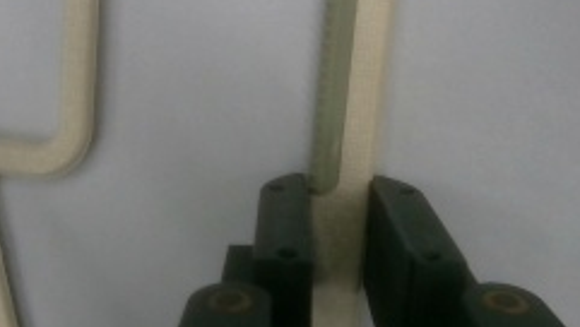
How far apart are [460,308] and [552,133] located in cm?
5.3

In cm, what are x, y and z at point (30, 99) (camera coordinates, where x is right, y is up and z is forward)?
(-4.6, 1.1, 9.2)

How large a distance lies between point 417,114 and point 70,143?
58 millimetres

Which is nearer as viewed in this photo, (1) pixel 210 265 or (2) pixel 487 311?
(2) pixel 487 311

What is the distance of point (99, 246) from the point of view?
0.354 ft

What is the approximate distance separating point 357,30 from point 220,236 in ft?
0.164

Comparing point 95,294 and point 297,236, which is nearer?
point 297,236

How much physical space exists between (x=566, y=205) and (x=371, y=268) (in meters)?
0.047

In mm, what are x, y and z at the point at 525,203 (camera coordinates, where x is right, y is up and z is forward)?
(48, -8, 106)

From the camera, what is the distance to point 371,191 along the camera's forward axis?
0.088 metres

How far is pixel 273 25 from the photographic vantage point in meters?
0.100

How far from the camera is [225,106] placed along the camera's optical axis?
102 mm

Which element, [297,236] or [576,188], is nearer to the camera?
[297,236]

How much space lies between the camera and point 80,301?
0.321 feet

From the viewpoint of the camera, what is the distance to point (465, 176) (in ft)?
0.343

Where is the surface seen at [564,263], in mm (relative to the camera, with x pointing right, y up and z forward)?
(57, -21, 108)

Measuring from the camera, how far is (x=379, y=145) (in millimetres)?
88

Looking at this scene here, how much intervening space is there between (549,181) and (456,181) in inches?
0.76

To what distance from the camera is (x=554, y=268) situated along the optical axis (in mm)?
108

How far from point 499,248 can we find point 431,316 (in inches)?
1.80

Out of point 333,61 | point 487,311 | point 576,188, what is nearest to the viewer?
point 487,311

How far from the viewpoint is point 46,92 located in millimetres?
92

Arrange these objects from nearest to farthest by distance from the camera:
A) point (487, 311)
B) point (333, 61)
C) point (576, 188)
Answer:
point (487, 311), point (333, 61), point (576, 188)
